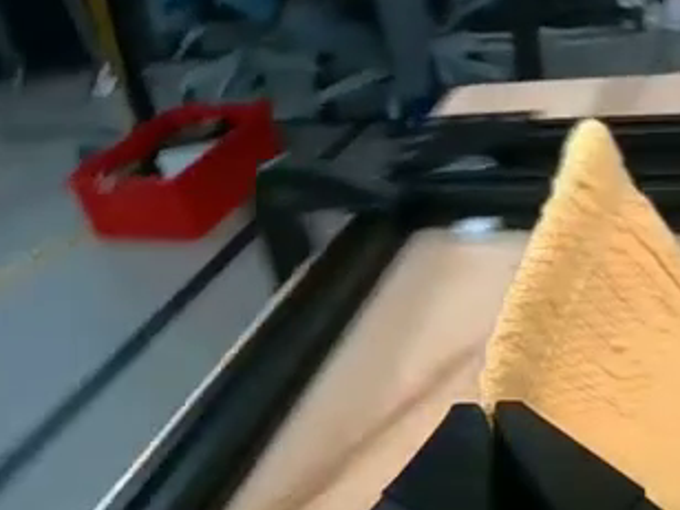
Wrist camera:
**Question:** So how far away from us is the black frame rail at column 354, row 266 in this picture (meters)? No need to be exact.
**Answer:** That's 0.30 meters.

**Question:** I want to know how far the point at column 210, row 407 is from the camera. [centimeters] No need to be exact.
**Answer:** Close to 23 centimeters.

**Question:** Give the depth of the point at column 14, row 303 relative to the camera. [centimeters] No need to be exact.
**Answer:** Depth: 200 centimeters.

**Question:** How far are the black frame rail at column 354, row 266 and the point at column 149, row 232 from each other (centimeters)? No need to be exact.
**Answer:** Just about 195 centimeters.

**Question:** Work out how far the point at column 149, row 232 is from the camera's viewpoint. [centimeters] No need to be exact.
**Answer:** The camera is 216 centimeters from the point at column 149, row 232.

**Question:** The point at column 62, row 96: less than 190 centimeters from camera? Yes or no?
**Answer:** No.

